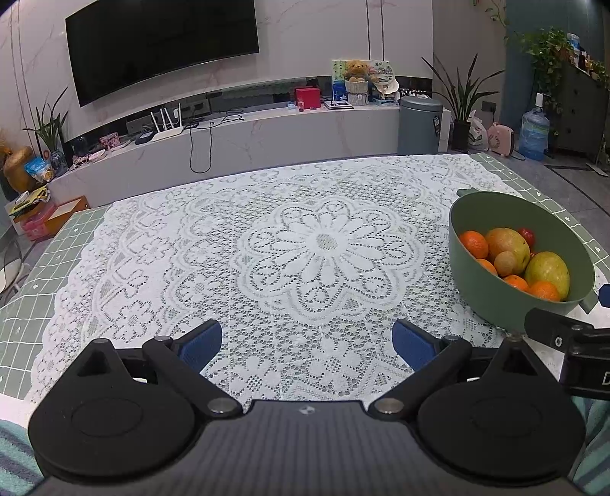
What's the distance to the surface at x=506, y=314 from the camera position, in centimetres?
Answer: 21.5 centimetres
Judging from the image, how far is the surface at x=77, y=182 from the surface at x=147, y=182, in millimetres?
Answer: 558 millimetres
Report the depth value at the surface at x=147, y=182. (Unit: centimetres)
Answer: 150.9 centimetres
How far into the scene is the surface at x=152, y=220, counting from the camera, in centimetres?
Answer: 47.9 centimetres
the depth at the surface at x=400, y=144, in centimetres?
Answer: 153.8 centimetres
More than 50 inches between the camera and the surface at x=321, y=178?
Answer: No
